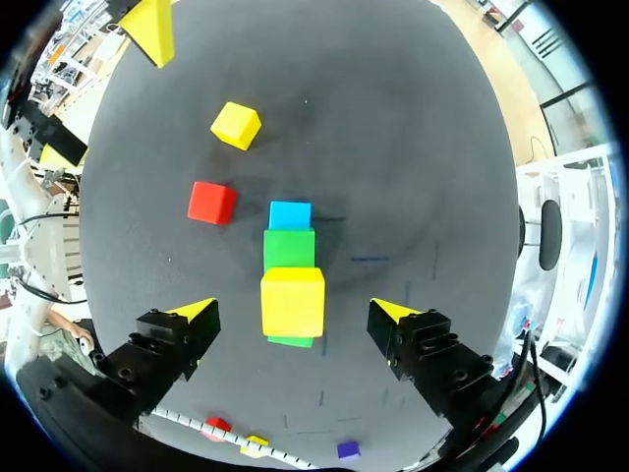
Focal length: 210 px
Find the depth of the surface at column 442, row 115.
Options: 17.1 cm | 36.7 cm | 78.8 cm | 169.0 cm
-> 17.1 cm
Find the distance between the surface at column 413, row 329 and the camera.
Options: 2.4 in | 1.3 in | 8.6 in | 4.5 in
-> 2.4 in
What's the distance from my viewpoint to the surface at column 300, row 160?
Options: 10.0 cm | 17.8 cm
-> 17.8 cm
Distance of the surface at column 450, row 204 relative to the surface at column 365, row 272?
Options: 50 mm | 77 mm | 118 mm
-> 118 mm
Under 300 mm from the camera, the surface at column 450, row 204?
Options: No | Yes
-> Yes
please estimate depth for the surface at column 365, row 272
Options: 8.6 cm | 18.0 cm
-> 18.0 cm
